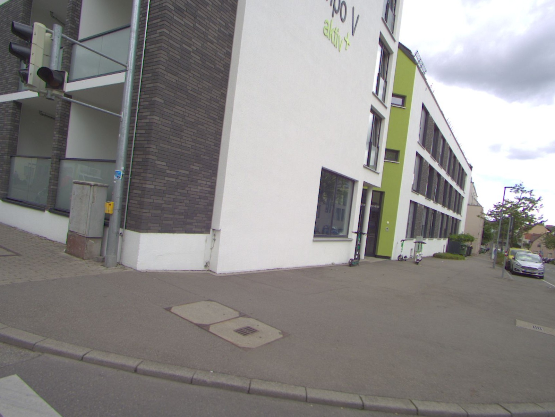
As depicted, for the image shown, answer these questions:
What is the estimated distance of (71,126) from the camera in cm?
832

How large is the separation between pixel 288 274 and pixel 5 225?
7.73m

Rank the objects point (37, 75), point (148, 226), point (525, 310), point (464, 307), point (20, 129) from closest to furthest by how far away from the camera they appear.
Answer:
1. point (37, 75)
2. point (148, 226)
3. point (464, 307)
4. point (525, 310)
5. point (20, 129)

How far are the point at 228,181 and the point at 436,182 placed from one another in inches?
1020

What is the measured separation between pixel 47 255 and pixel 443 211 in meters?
31.5

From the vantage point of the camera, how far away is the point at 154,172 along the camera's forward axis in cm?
617

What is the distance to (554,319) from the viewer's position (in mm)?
8159

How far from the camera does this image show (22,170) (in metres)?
9.26

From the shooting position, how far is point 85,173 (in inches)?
293

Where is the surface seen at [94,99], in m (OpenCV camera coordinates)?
(-4.36, -2.50, 8.35)

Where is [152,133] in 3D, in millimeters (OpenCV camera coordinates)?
(-2198, -1267, 6093)

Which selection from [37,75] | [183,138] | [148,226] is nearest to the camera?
[37,75]

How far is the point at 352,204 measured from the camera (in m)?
13.7

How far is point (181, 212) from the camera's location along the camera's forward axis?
22.2 ft

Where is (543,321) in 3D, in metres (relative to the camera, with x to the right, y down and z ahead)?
(6.07, 2.49, 7.62)

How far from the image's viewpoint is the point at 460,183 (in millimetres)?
38765

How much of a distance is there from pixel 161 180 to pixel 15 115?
658 centimetres

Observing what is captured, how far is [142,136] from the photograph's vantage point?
623 cm

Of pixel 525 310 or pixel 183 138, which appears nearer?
pixel 183 138

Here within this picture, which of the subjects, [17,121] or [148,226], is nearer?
[148,226]

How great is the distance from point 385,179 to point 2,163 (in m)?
16.2

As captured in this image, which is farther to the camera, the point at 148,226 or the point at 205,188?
the point at 205,188

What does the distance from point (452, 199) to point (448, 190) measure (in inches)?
136
